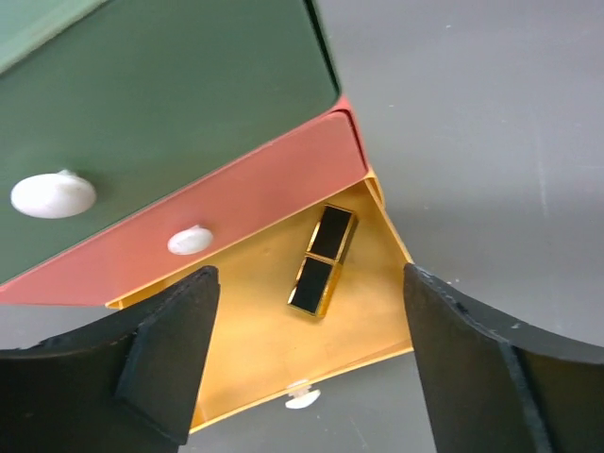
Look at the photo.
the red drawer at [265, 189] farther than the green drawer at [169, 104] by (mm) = 64
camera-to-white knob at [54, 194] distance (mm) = 106
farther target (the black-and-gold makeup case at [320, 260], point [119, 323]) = black-and-gold makeup case at [320, 260]
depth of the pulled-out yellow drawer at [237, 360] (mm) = 270
